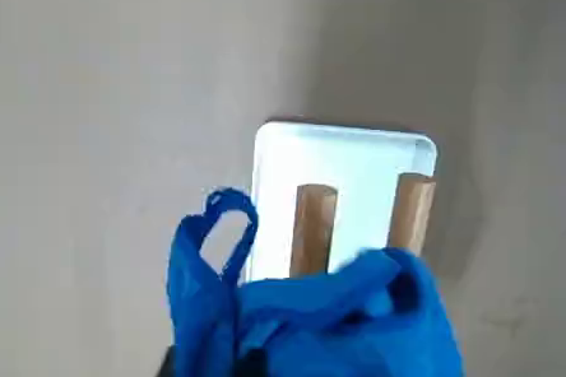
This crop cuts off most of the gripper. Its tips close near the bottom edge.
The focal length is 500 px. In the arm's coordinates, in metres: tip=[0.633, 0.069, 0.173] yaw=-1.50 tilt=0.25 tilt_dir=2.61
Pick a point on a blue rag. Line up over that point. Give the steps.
Blue rag: pixel (357, 339)
Where the gripper would land: (218, 373)
Offset right in the image ≈ 0.042 m
Offset up in the image ≈ 0.014 m
Image right, in the arm's axes = (cos(yaw), sin(yaw)) = (cos(-1.50), sin(-1.50)) = (0.071, -0.997)
Image up, in the arm's axes = (-sin(yaw), cos(yaw)) = (0.997, 0.071)
Move = offset right · image right + offset up · image up = 0.042 · (0.071, -0.997) + 0.014 · (0.997, 0.071) = (0.017, -0.041) m
New position = tip + move = (0.633, 0.069) + (0.017, -0.041) = (0.650, 0.028) m
Distance to move = √(0.017² + (-0.041)²) = 0.044 m
Lined up before the move (within 0.02 m)? 0.044 ≥ 0.02, so no
